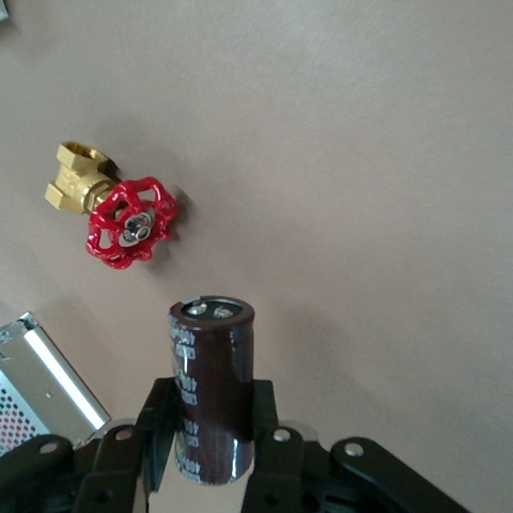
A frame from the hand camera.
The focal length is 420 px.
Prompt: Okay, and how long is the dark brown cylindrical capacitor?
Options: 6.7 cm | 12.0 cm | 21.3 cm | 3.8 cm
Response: 6.7 cm

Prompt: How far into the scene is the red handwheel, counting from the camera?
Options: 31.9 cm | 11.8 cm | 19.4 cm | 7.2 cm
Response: 19.4 cm

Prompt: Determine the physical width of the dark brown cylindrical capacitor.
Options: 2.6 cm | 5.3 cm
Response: 2.6 cm

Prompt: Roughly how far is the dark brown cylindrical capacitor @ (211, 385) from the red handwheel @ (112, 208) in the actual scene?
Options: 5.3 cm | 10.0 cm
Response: 10.0 cm

